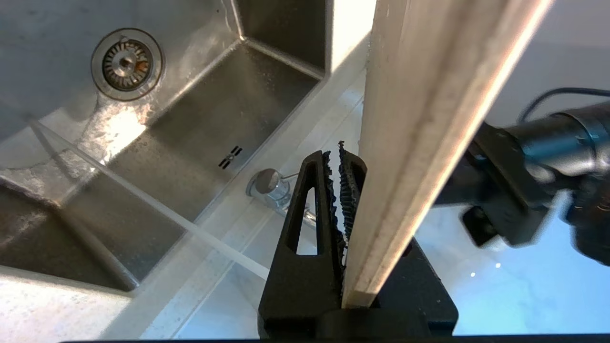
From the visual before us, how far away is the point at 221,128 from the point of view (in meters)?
0.566

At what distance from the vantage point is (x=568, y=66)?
49.6cm

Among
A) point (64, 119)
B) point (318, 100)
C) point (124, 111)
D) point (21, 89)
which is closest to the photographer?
point (21, 89)

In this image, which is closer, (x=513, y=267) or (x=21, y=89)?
(x=21, y=89)

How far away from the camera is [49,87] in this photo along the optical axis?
1.348ft

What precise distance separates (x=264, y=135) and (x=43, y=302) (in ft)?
1.227

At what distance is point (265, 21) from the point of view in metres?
0.590

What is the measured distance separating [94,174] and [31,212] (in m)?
0.100

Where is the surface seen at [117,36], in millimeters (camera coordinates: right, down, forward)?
(-273, -200, 451)

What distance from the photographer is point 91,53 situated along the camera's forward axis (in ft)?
1.416

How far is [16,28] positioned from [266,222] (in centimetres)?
42.8

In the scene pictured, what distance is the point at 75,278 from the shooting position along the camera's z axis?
14.69 inches

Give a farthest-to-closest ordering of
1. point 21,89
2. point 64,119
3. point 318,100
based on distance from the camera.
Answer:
point 318,100
point 64,119
point 21,89

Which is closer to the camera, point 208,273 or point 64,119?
point 64,119

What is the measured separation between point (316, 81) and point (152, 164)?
34.3 centimetres

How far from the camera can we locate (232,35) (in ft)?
2.068

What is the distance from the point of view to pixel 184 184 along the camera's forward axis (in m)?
0.518

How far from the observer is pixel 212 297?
52.2 centimetres

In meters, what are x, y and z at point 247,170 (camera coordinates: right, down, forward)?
(-0.097, -0.004, 0.532)

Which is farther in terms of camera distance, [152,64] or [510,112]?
[510,112]

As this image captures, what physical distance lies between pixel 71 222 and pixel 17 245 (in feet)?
0.223

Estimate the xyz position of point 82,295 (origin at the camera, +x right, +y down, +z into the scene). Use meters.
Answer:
(-0.244, 0.135, 0.338)

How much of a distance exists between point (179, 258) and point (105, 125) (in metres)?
0.249
